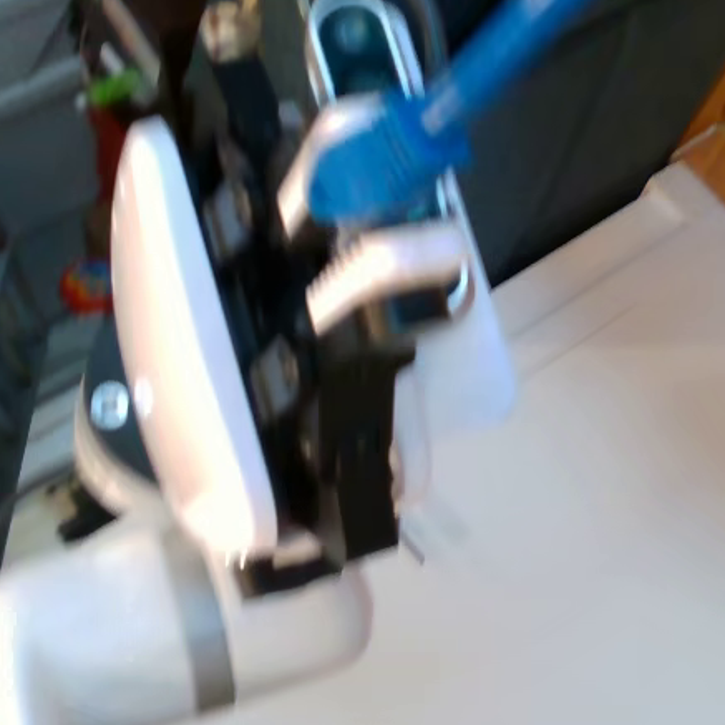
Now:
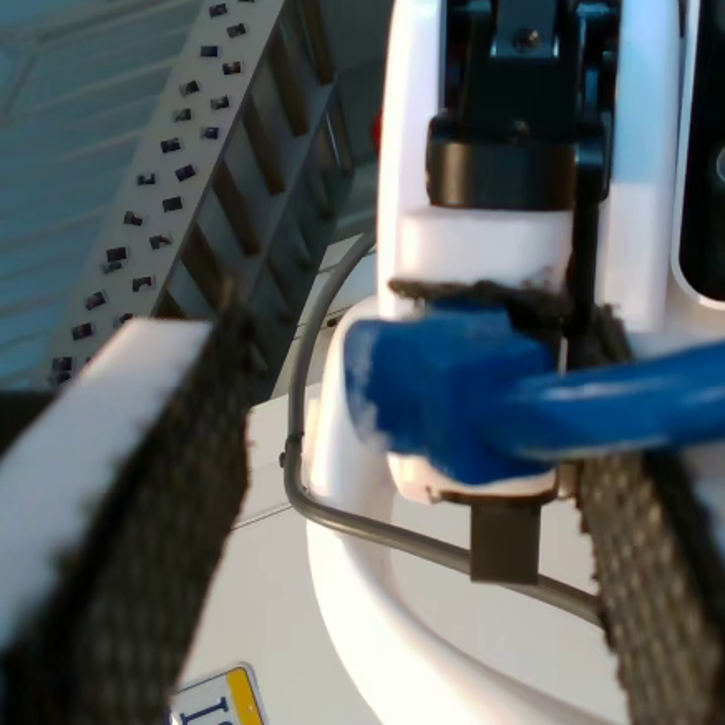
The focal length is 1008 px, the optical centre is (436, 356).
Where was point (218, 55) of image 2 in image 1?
out of view
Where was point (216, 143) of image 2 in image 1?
out of view
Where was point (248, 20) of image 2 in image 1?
out of view
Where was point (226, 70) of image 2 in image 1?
out of view
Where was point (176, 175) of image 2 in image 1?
out of view
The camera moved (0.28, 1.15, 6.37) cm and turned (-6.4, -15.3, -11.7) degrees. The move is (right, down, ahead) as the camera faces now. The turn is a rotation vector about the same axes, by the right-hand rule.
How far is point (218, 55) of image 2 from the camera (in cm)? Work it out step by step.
Same point in image 1: out of view, so can't triangulate
Depth: about 299.4 cm
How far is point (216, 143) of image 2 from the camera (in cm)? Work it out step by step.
Same point in image 1: out of view, so can't triangulate
Depth: about 301.5 cm
